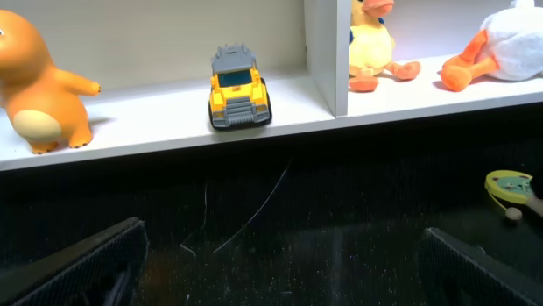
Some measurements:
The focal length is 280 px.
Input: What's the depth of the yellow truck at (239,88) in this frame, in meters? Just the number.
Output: 0.276
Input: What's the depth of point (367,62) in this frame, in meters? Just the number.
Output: 0.346
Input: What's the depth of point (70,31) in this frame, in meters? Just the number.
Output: 0.403
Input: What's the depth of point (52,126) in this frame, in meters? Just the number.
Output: 0.281
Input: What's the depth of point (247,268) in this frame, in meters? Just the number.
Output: 0.264
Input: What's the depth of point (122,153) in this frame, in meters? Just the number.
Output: 0.303
